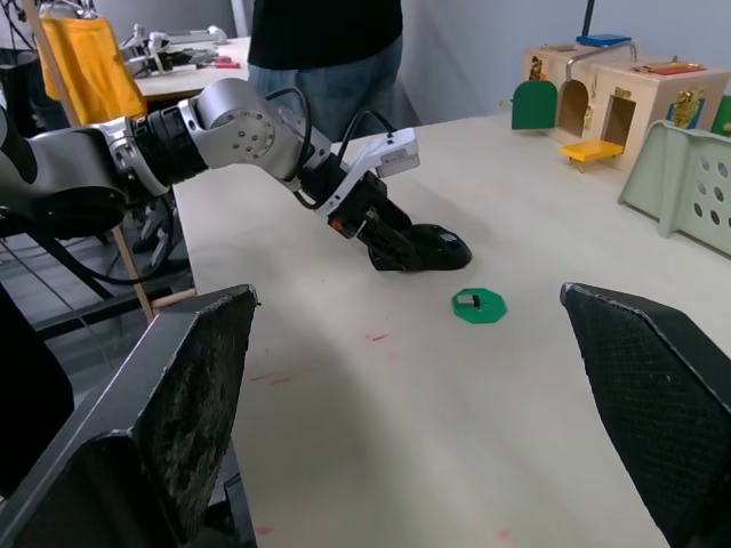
Which would the camera see as farther away: the surface at 640,356 or the surface at 624,170?
=> Between the surface at 640,356 and the surface at 624,170, the object deeper in the scene is the surface at 624,170.
dist the surface at 624,402 to the surface at 624,170 (cm)? Roughly is fine.
=> In the real scene, the surface at 624,402 and the surface at 624,170 are separated by 66 cm, point to point.
Along the viewing direction, how far away is the surface at 635,409 (cm)? Roughly is fine.
=> The surface at 635,409 appears at a camera distance of 8 cm.
